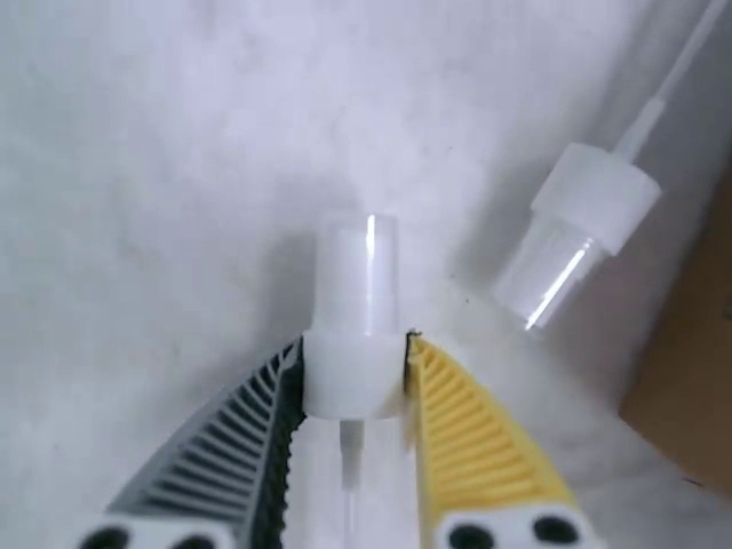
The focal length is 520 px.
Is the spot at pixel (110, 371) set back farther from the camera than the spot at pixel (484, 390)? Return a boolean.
true
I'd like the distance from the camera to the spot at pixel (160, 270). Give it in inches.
5.3
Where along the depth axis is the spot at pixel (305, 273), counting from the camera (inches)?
5.3
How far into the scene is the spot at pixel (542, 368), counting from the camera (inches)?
5.3
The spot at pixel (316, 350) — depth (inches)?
4.5
